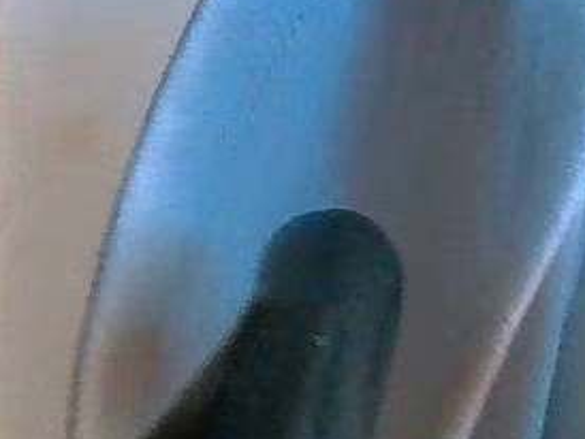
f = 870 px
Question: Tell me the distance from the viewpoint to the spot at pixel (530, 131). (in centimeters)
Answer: roughly 11.4 centimeters

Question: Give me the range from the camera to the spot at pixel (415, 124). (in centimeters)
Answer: roughly 12.6 centimeters

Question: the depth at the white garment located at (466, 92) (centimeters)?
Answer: roughly 12.0 centimeters

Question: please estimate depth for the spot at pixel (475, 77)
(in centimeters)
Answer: roughly 11.9 centimeters

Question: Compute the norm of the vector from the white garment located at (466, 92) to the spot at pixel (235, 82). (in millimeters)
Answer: roughly 38 millimeters

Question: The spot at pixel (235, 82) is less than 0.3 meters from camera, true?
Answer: yes

